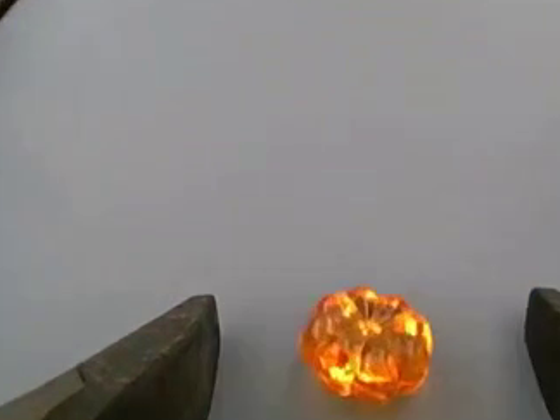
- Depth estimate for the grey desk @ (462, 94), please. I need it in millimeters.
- Close to 145 millimeters.
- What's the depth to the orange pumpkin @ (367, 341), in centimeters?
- It's about 9.9 centimeters away.
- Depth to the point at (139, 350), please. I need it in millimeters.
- It's roughly 80 millimeters from the lens.
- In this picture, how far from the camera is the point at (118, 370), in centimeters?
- 7.3 centimeters.
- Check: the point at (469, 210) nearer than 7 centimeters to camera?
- No.
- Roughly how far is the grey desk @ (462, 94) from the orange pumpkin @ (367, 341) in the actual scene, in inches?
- Roughly 3.1 inches in a straight line.
